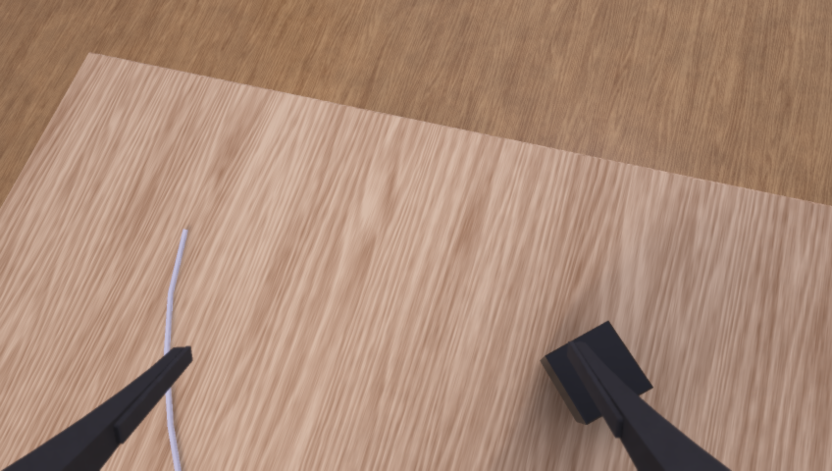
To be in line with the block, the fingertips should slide nine centimetres to the right.
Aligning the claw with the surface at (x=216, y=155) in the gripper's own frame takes twelve centimetres to the left and three centimetres up.
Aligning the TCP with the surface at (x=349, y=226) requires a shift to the left.
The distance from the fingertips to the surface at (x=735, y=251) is twenty centimetres.
